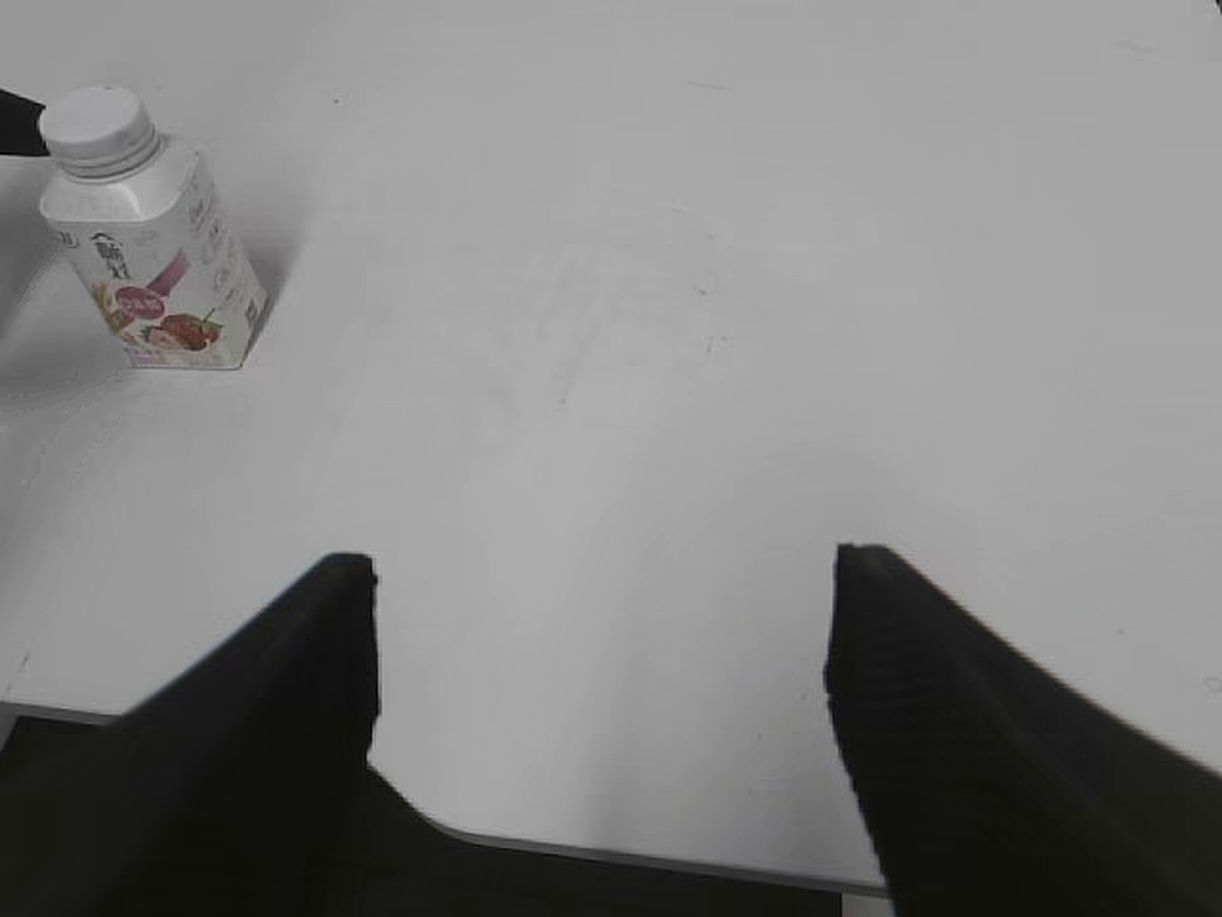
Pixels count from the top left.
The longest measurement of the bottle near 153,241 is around 12.6 centimeters.
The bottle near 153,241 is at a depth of 38.4 centimeters.
